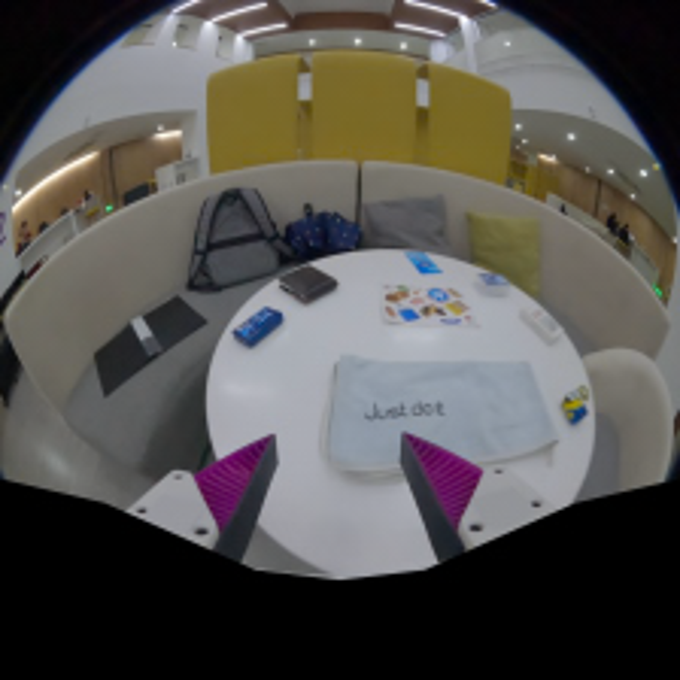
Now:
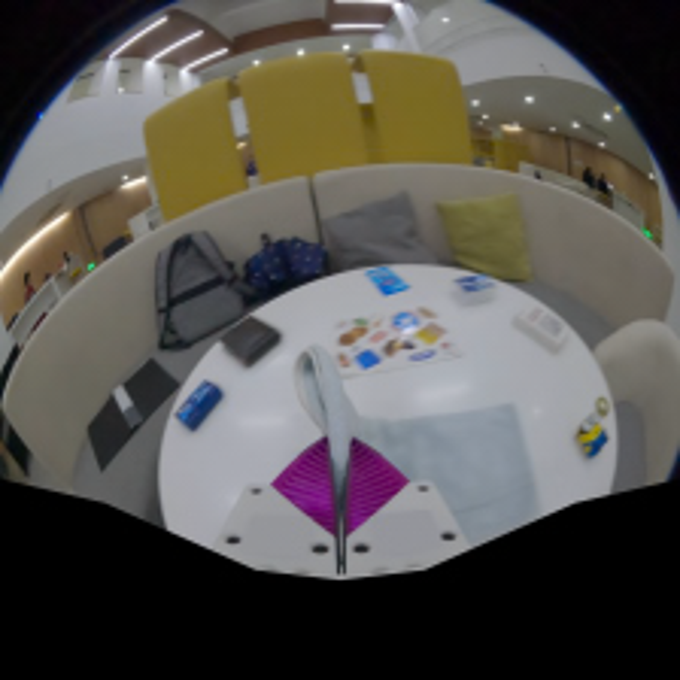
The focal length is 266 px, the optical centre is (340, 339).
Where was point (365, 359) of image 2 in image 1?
[407, 314]
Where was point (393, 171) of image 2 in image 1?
[435, 175]
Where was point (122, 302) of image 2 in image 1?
[159, 237]
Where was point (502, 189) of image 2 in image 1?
[527, 213]
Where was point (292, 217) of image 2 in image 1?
[336, 194]
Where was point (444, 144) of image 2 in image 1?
[484, 161]
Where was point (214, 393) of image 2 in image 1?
[275, 318]
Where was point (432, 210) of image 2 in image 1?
[462, 217]
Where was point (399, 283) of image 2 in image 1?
[433, 267]
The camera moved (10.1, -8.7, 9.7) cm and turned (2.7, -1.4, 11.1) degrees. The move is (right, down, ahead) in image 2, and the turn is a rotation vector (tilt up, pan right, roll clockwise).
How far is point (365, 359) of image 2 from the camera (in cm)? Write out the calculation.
In image 1: (407, 314)
Lens distortion: small
Corrected for the turn = (407, 314) rotated by (-2.7, 1.4, -11.1) degrees = (409, 313)
Parallax in y = 313 - 359 = -46 px
Pixels from centre = 313 - 339 = -26 px
Depth = (focal length * move down - pixels from centre * move ahead) / parallax = (266 * (-8.7) - (-26) * 9.7) / (-46) = (-2314.2 - (-252.2)) / (-46) = -2062 / (-46) = 44.8 cm
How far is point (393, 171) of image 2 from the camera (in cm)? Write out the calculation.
In image 1: (435, 175)
Lens distortion: too large to triangulate
Depth by eye ≈ 104.2 cm
